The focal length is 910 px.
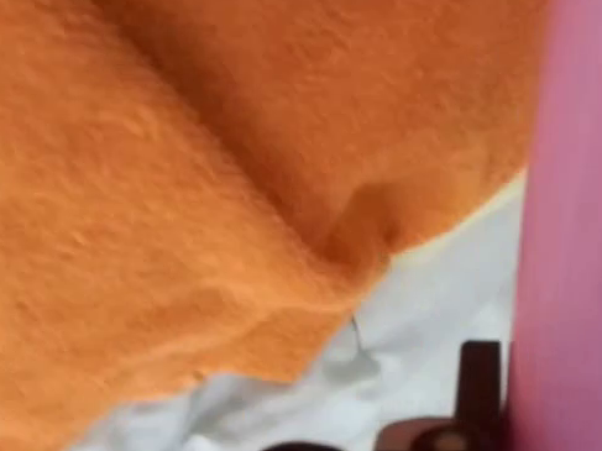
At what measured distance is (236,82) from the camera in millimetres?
178

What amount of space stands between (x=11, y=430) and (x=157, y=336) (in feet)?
0.15

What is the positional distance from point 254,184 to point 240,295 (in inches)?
1.59

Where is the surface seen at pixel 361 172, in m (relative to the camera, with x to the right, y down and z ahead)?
(0.015, -0.013, 0.217)

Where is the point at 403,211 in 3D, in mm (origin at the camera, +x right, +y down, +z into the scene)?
(34, -5, 299)

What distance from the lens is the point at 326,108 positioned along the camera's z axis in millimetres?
194

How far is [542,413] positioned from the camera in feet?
0.43

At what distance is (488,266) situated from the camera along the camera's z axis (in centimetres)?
40.5

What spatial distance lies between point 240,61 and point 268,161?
2.5 centimetres

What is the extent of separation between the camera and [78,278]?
19.2 centimetres

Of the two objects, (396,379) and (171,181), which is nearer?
(171,181)

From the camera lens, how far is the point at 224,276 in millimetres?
206

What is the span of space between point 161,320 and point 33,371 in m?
0.03

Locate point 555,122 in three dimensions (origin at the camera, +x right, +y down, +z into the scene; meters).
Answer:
(0.038, -0.015, 0.132)

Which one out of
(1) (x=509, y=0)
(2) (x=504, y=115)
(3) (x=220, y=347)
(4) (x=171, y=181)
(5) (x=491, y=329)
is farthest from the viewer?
(5) (x=491, y=329)

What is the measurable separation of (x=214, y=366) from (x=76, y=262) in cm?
16.7

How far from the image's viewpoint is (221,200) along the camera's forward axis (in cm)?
18.1

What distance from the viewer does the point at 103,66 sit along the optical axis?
0.15 metres

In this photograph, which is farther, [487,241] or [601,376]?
[487,241]

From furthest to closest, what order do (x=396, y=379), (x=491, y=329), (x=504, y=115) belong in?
1. (x=491, y=329)
2. (x=396, y=379)
3. (x=504, y=115)

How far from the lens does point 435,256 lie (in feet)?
1.25

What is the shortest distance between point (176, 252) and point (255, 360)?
0.17m

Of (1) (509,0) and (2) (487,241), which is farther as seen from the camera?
(2) (487,241)
